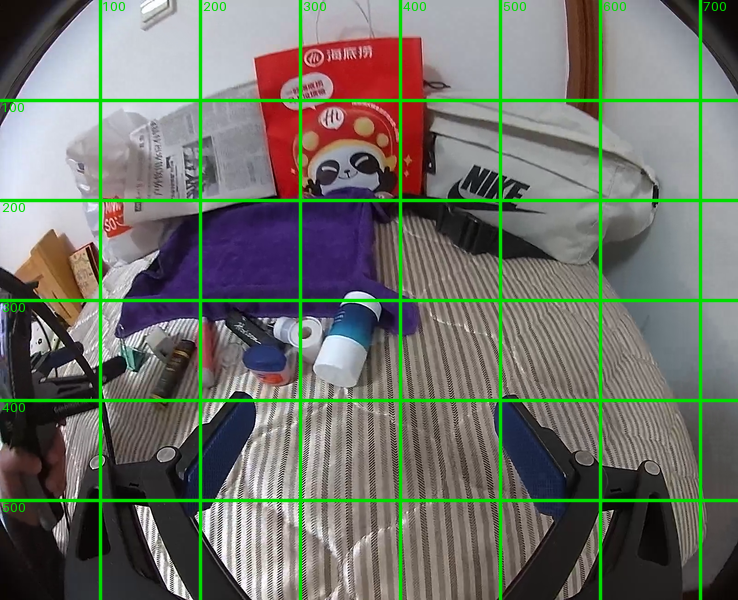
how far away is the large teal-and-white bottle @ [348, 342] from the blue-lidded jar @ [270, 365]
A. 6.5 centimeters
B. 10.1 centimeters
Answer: A. 6.5 centimeters
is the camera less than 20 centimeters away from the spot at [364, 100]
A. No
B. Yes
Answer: A. No
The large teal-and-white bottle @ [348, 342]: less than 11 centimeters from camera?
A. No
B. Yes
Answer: A. No
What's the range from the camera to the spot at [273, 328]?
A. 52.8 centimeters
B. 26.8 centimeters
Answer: B. 26.8 centimeters
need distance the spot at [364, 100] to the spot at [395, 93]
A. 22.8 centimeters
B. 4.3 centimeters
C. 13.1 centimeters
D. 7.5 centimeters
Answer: B. 4.3 centimeters
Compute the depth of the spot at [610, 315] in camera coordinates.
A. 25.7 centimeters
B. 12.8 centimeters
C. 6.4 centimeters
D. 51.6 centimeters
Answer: A. 25.7 centimeters
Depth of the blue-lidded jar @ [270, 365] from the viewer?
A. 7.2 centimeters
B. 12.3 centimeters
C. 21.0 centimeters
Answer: C. 21.0 centimeters
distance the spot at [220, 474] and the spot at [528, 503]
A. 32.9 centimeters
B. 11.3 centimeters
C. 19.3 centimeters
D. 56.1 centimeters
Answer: C. 19.3 centimeters
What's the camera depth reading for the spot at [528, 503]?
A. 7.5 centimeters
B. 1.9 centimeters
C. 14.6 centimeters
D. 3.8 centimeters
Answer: C. 14.6 centimeters
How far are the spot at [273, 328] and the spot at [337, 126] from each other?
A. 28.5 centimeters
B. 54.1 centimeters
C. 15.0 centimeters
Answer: A. 28.5 centimeters
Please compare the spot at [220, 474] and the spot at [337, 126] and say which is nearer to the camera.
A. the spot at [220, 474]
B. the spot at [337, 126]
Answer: A. the spot at [220, 474]
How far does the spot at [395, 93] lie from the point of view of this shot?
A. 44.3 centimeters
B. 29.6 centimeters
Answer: B. 29.6 centimeters
